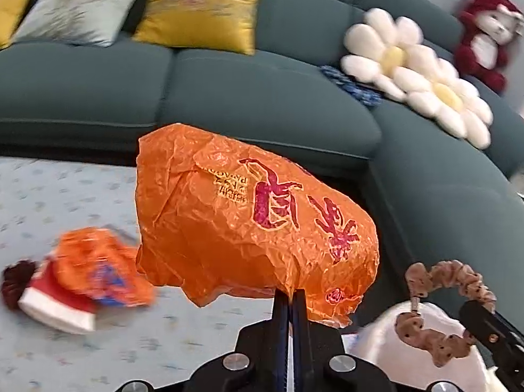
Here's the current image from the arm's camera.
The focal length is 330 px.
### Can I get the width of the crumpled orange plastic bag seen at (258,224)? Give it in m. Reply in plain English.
Edge to edge, the crumpled orange plastic bag seen at (258,224) spans 0.063m.

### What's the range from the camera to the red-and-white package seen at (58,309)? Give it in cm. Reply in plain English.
From where the picture was taken, the red-and-white package seen at (58,309) is about 27.9cm away.

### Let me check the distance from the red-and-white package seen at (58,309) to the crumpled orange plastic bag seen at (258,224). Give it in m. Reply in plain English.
The Euclidean distance from the red-and-white package seen at (58,309) to the crumpled orange plastic bag seen at (258,224) measures 0.304m.

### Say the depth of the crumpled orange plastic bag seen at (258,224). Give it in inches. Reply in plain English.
Seen from the camera, the crumpled orange plastic bag seen at (258,224) lies at a depth of 4.8in.

